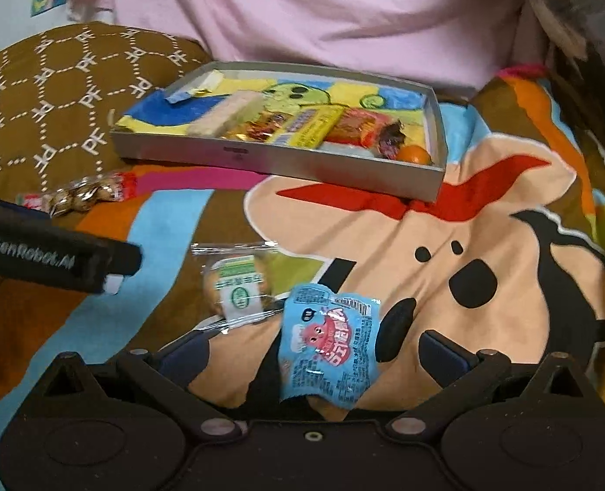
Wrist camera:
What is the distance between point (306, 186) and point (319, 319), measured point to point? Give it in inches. 5.1in
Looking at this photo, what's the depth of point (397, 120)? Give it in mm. 353mm
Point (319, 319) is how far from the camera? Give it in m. 0.203m
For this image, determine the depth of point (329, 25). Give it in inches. 16.9in
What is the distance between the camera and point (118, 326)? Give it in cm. 20.3cm
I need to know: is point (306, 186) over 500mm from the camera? No
